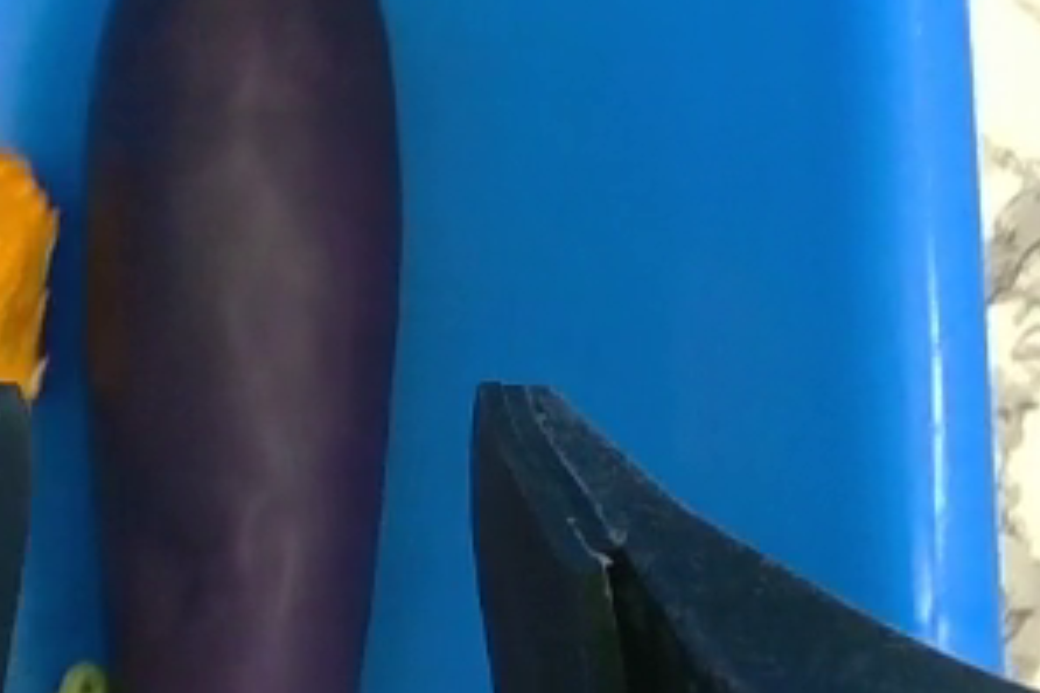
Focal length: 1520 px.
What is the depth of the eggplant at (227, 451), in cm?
22.8
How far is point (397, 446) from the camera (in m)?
0.24
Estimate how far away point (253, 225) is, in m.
0.22
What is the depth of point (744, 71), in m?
0.19
